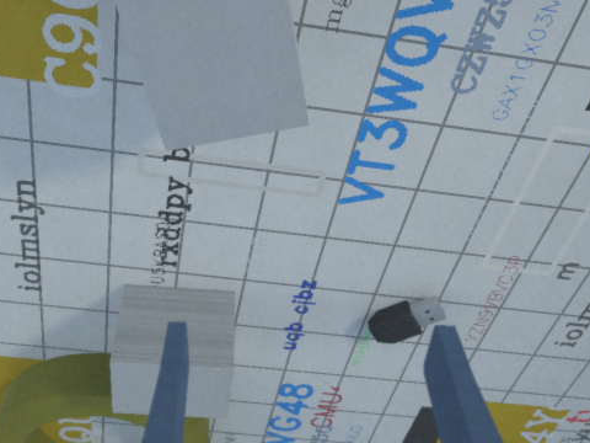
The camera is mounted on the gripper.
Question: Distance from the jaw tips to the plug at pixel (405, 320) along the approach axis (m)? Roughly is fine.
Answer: about 0.13 m

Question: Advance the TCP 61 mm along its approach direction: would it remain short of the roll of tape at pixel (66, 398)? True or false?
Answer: true

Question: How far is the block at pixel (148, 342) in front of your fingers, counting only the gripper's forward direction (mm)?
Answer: about 107 mm

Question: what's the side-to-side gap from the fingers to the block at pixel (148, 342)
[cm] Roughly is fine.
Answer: left by 5 cm

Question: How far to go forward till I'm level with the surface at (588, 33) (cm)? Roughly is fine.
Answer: about 14 cm

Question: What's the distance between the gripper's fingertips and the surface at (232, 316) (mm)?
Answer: about 179 mm

